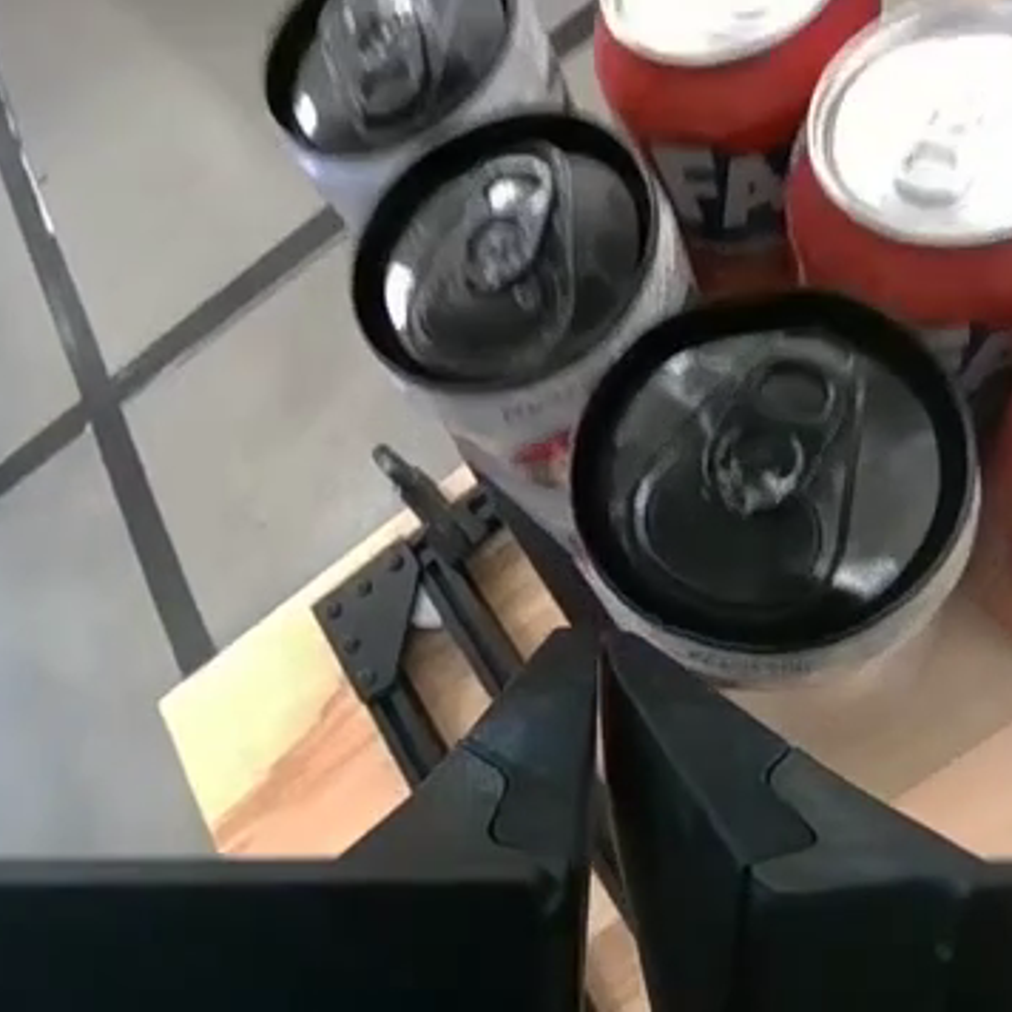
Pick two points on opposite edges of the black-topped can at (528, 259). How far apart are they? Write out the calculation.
Real span ≈ 5.6 cm
Opposite edges: (447, 428), (593, 126)
Apparent span = √((593 - 447)² + (428 - 126)²) = 335 px
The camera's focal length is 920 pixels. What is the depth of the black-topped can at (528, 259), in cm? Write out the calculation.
Distance from the camera = focal length · real span / apparent span = 920 · 5.6 / 335 = 15.4 cm
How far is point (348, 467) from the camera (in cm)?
150.8
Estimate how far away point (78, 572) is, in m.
1.66
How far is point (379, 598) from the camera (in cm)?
45.6
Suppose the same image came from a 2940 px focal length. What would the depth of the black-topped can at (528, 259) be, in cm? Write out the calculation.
Distance from the camera = focal length · real span / apparent span = 2940 · 5.6 / 335 = 49.1 cm
